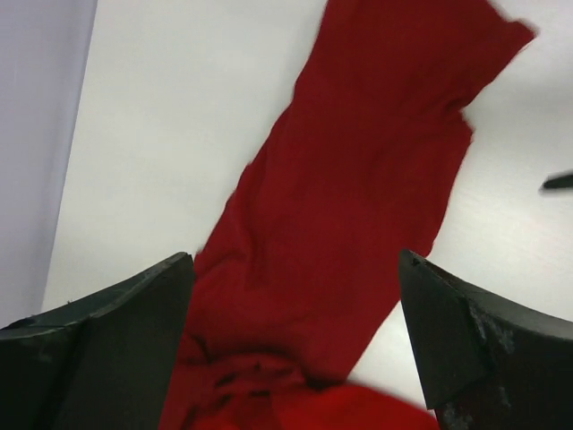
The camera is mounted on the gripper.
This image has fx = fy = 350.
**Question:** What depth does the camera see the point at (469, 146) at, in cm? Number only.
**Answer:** 33

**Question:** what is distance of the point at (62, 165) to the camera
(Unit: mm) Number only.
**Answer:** 520

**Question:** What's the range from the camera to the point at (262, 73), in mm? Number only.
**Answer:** 390

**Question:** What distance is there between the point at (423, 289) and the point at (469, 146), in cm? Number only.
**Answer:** 27

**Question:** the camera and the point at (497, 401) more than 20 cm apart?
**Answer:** no

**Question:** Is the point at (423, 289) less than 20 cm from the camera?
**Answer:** yes

